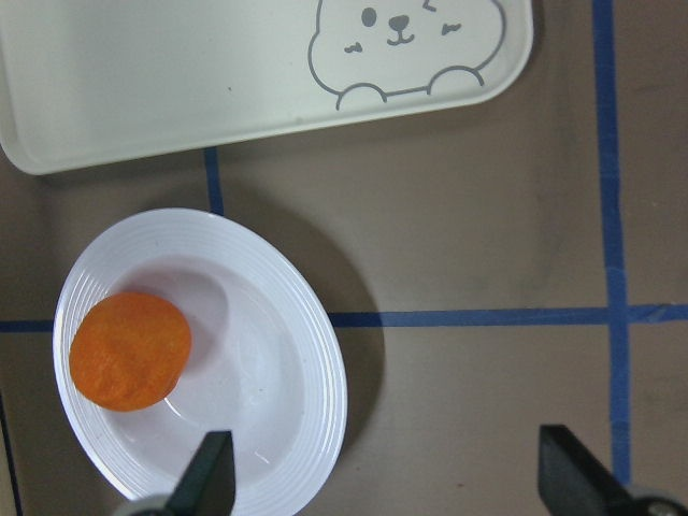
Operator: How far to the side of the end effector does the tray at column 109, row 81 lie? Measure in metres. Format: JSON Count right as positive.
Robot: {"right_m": -0.179}
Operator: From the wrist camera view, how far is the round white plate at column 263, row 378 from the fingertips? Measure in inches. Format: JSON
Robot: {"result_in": 7.9}
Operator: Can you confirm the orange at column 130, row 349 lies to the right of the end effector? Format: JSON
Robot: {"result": false}
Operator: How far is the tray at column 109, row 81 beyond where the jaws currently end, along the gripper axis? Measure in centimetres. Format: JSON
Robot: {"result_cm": 20.9}
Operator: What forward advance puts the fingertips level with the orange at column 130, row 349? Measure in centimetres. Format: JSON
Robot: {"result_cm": 14.2}
